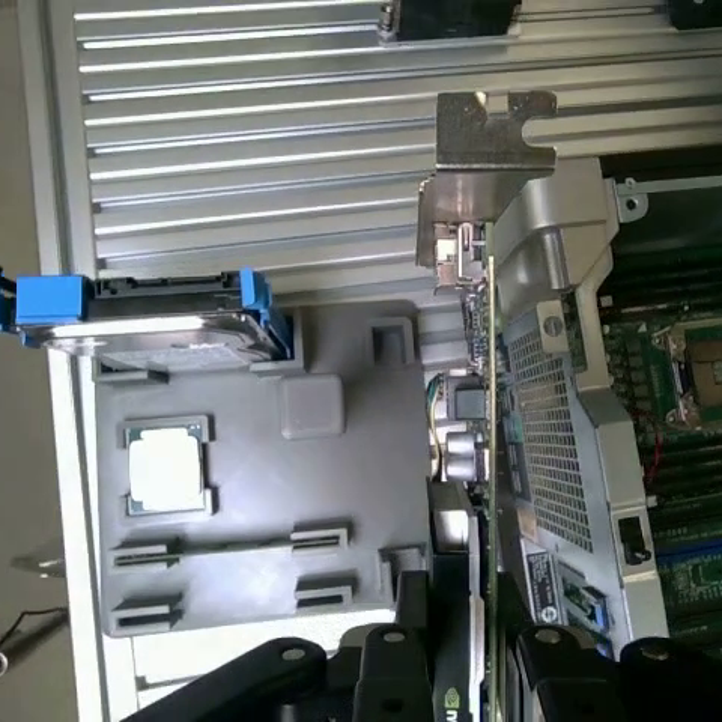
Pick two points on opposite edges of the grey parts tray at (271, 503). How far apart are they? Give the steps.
Real size ≈ 21.7 cm
Edges: (99, 485), (428, 448)
Size in pixels = √((428 − 99)² + (485 − 448)²) = 331 px
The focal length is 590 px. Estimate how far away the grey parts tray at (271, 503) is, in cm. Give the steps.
Depth = focal length × real size / size in pixels = 590 × 21.7 / 331 = 38.7 cm
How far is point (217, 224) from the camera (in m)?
0.42
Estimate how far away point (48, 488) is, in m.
1.21
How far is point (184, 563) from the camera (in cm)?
38.2
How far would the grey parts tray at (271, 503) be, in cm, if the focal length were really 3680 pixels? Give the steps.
Depth = focal length × real size / size in pixels = 3680 × 21.7 / 331 = 241.3 cm
